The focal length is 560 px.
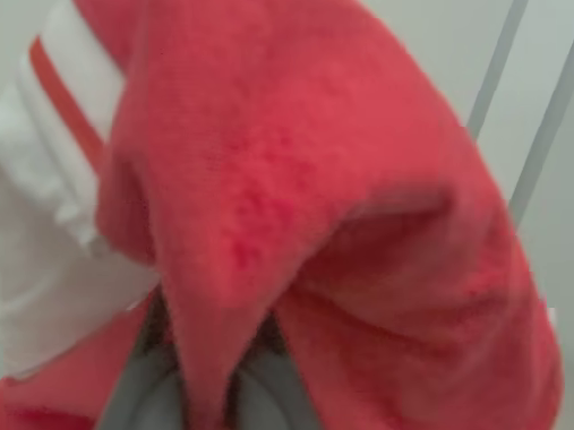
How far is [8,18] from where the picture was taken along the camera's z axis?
0.470m

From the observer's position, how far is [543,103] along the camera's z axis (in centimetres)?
102.6

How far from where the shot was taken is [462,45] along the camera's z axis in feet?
3.264

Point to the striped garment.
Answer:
[289,178]

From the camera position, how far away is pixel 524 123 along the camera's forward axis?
3.437 ft

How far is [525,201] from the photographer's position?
3.448ft
